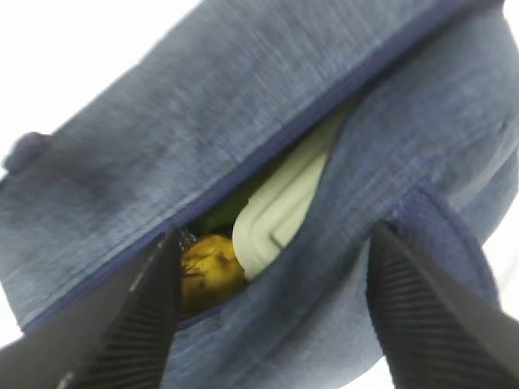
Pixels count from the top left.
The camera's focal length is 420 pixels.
Would the tool's pointing direction hit within 0.03 meters of the bag at <126, 145>? Answer: no
Estimate how much forward motion is left before the fingertips draw level with the bag at <126, 145>. I need it in m. Answer: 0.040
